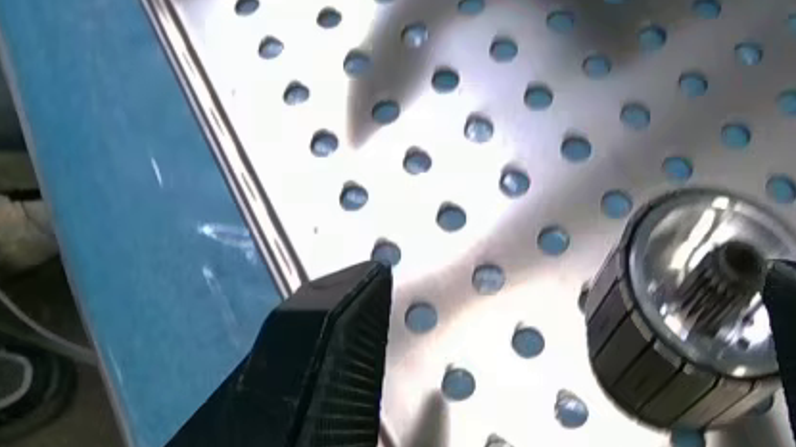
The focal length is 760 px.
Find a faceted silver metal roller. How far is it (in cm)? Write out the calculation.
Position in the image: (678, 323)
Edges: (663, 426), (716, 189)
Size in pixels = √((716 - 663)² + (426 - 189)²) = 243 px
Actual size ≈ 4.0 cm
Distance from the camera = focal length × actual size / size in pixels = 760 × 4.0 / 243 = 12.5 cm
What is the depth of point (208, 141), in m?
0.158
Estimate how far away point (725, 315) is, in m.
0.113
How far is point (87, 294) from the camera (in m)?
0.143
